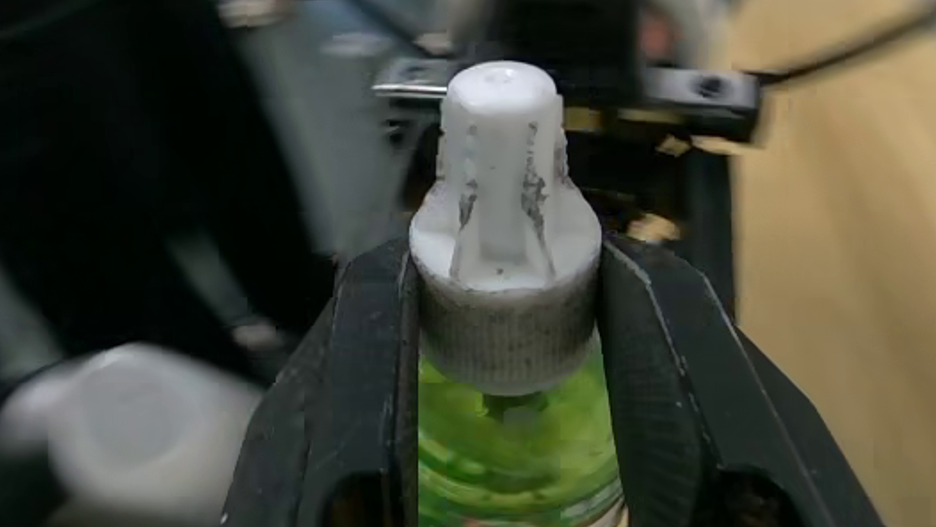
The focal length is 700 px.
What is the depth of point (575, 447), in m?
0.101
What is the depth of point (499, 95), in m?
0.082
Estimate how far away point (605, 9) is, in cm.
13.5
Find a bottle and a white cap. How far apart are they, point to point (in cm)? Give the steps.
Bottle: at (520, 485), depth ≈ 10.2 cm
White cap: at (504, 232), depth ≈ 8.4 cm
Offset across the image ≈ 3.8 cm
Depth offset = 10.2 - 8.4 = 1.8 cm
Distance = √(offset across the image² + depth offset²) = √(3.8² + 1.8²) = 4.2 cm
